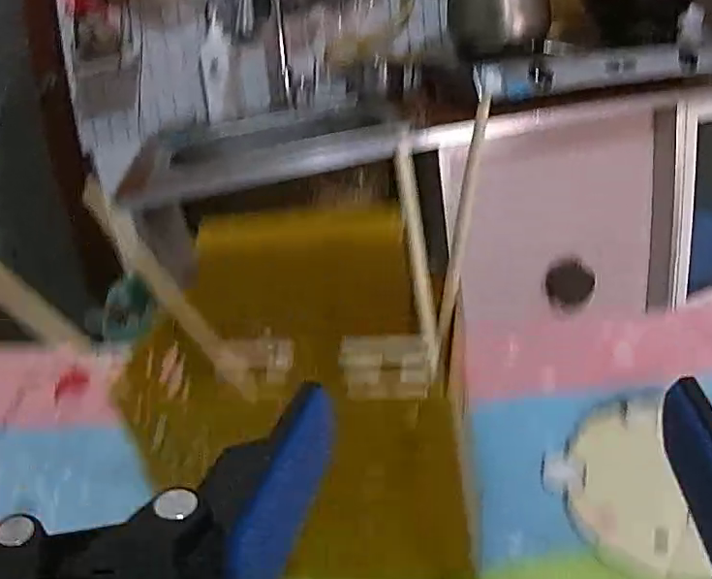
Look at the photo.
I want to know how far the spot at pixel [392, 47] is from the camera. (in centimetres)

around 149.5 cm

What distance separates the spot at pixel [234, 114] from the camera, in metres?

around 1.483 m

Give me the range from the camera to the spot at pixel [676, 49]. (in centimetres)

around 118.6 cm

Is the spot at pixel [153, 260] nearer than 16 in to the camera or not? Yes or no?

yes

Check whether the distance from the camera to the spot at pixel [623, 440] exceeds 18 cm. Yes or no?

yes

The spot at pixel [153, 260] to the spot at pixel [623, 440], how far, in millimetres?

around 277 mm

